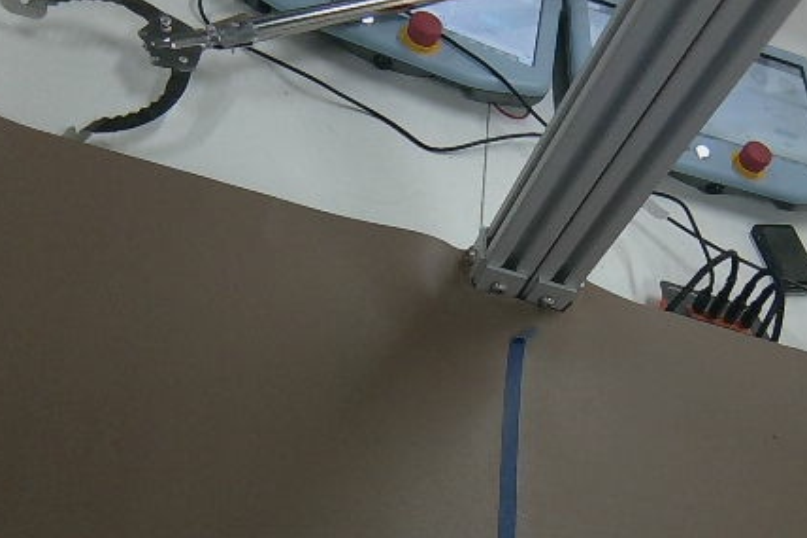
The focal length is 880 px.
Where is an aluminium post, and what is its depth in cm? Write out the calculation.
Location: (645, 108)
Edges: (590, 58), (694, 137)
Span in the image = √((694 − 590)² + (137 − 58)²) = 131 px
True span ≈ 6.6 cm
Distance = focal length × true span ÷ span in the image = 880 × 6.6 ÷ 131 = 44.3 cm
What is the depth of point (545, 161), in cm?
45.7
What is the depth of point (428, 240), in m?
0.550
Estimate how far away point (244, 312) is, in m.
0.481
